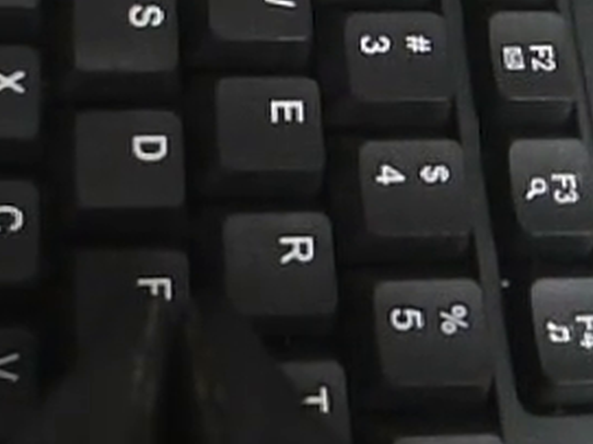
In this image, the depth of point (246, 335) is roughly 0.106 metres.
The photo places point (307, 383) at a depth of 0.137 metres.
Point (425, 259) appears at a camera distance of 0.147 metres.
The segment joining point (524, 438) and point (154, 272) has a length of 0.051 metres.
Point (243, 119) has a depth from the camera of 0.143 metres.
Point (524, 438) appears at a camera distance of 0.143 metres.
